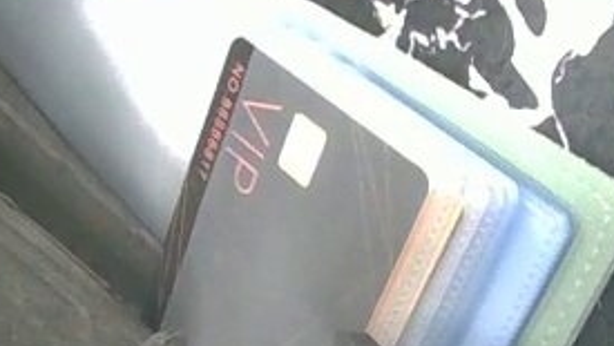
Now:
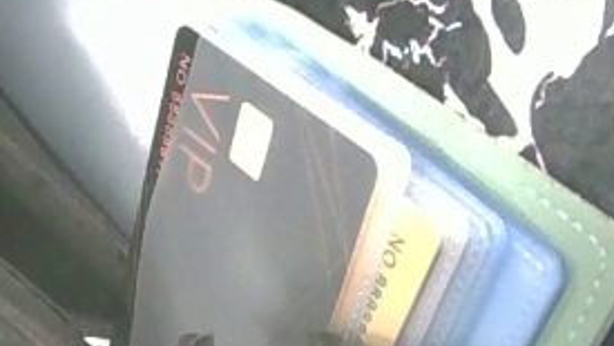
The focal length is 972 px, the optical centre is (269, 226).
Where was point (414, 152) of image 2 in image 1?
[447, 123]
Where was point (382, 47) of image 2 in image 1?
[410, 36]
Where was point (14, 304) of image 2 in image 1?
[61, 274]
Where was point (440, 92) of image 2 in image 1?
[465, 74]
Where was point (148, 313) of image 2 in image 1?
[182, 303]
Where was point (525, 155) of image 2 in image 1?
[544, 126]
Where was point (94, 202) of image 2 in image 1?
[110, 188]
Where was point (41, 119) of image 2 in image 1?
[64, 114]
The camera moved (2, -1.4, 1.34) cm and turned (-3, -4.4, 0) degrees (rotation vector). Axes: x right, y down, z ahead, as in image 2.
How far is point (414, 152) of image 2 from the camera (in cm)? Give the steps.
In image 1: (447, 123)
Lens distortion: small
Without the rotation = (447, 123) rotated by (3, 4.4, 0) degrees = (527, 69)
Disparity in x = 527 − 414 = 113 px
Pixels from centre = 527 − 269 = 258 px
Depth = (focal length × move right − pixels from centre × move ahead) / disparity = (972 × 2 − 258 × 1.34) / 113 = (1944 − 345.72) / 113 = 1598.28 / 113 = 14.1 cm
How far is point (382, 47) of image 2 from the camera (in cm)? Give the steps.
In image 1: (410, 36)
Lens distortion: small
Without the rotation = (410, 36) rotated by (3, 4.4, 0) degrees = (489, -21)
Disparity in x = 489 − 382 = 107 px
Pixels from centre = 489 − 269 = 220 px
Depth = (focal length × move right − pixels from centre × move ahead) / disparity = (972 × 2 − 220 × 1.34) / 107 = (1944 − 294.8) / 107 = 1649.2 / 107 = 15.4 cm
